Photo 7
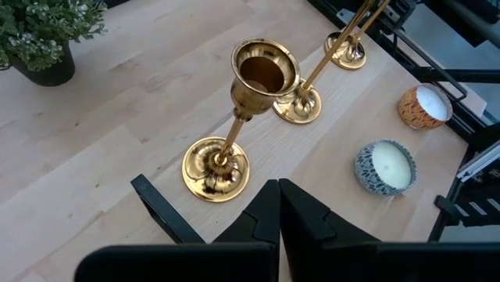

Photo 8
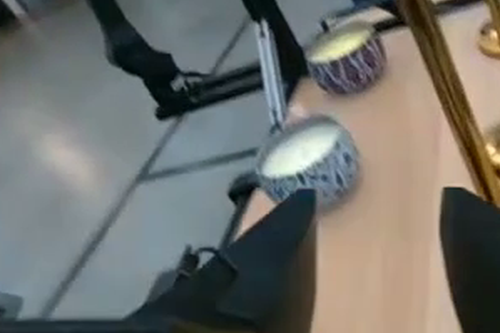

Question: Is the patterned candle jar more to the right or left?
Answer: right

